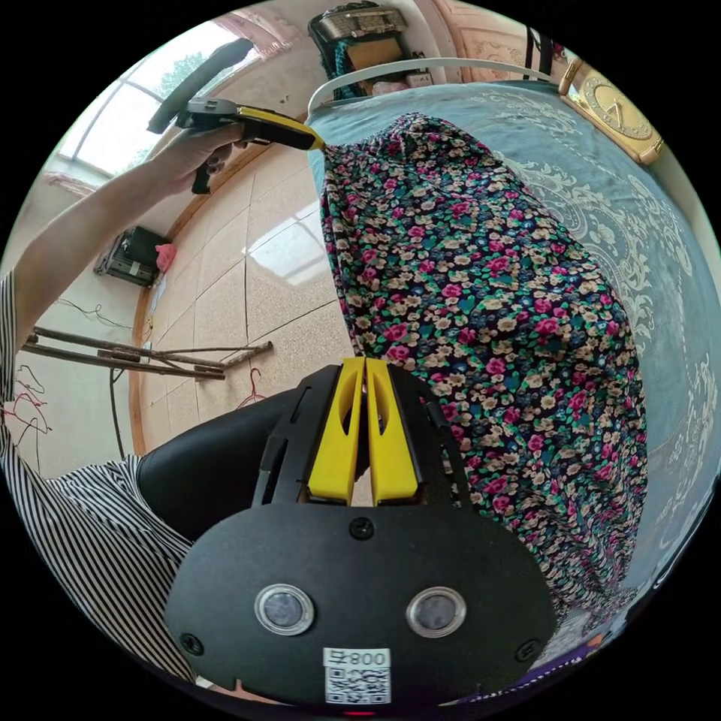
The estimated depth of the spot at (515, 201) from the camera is 221 mm.
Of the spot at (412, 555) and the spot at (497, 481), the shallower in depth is the spot at (412, 555).
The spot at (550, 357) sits 211 mm from the camera.
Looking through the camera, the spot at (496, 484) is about 220 mm away.
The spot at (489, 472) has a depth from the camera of 227 mm.
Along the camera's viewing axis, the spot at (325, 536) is 41 mm out.
